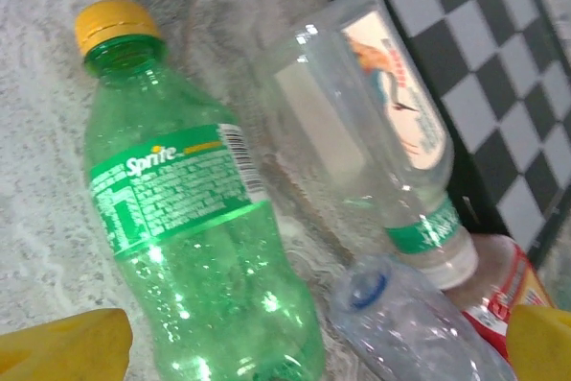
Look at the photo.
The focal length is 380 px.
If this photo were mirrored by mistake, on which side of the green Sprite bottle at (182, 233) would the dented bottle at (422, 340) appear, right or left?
Left.

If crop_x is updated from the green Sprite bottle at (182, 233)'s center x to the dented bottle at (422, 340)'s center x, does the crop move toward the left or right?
Right.

